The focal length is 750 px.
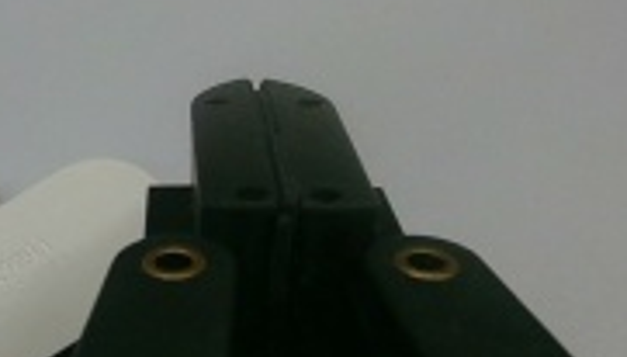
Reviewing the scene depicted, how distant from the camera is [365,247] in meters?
0.09

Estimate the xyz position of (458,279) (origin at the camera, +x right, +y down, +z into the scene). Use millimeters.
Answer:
(14, 10, 79)

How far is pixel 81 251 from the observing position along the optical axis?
0.500 ft

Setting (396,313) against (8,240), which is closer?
(396,313)

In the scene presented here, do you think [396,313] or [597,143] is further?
[597,143]

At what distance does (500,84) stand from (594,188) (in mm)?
40

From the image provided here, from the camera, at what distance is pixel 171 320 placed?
6.8 centimetres

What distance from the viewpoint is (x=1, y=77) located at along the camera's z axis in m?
0.22

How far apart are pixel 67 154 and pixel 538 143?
0.13m

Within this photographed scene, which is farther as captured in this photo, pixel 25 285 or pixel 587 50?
pixel 587 50

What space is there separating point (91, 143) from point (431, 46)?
0.350 feet

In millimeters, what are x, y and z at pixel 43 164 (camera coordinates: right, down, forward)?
(-75, -4, 200)

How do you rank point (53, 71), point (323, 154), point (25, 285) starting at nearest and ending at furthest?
point (323, 154)
point (25, 285)
point (53, 71)

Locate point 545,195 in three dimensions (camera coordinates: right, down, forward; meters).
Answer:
(0.061, 0.005, 0.211)

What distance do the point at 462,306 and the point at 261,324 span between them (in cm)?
2.5

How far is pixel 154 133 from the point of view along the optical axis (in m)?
0.21

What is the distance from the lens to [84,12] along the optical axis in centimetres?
23.4

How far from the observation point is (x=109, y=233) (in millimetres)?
155

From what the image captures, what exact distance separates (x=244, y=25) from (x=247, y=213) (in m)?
0.16

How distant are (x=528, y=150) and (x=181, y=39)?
0.11 m

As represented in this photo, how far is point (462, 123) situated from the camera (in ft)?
0.73

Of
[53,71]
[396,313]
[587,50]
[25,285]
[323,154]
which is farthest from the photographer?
[587,50]

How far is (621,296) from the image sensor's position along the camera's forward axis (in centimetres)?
19.6
